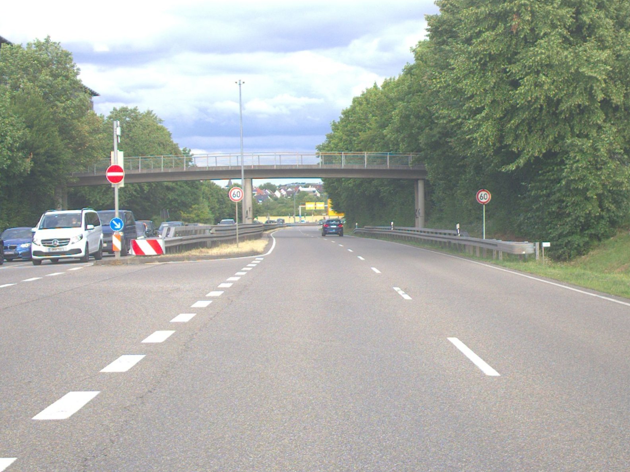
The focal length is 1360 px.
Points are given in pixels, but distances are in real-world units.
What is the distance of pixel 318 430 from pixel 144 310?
1224 centimetres

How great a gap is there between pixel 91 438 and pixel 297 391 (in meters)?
2.76

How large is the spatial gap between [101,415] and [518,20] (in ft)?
130

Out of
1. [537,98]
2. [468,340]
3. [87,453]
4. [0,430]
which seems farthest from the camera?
[537,98]

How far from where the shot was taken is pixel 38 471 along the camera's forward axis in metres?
8.09

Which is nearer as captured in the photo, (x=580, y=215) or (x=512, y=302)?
(x=512, y=302)

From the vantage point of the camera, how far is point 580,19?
46.2 metres

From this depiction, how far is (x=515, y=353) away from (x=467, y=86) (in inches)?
1325

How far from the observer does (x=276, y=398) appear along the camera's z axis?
11447mm

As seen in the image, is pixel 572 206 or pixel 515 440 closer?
pixel 515 440

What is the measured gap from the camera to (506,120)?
156 feet

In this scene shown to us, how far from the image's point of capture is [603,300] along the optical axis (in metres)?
24.6

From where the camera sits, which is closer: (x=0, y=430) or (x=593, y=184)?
(x=0, y=430)

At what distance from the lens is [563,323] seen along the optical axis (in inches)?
755

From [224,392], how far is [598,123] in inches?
1446

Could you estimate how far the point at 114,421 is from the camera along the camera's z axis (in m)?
9.97

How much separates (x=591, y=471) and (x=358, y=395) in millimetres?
3647

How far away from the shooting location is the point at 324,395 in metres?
11.5

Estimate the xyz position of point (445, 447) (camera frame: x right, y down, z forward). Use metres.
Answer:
(0.86, 1.39, 9.02)

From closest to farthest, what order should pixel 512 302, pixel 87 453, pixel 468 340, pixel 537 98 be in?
1. pixel 87 453
2. pixel 468 340
3. pixel 512 302
4. pixel 537 98

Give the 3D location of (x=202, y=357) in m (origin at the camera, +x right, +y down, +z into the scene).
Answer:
(-1.20, 1.29, 14.61)

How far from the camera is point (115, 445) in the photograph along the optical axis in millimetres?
9073

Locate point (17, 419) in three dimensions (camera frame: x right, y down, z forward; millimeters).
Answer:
(-2221, 1367, 10208)
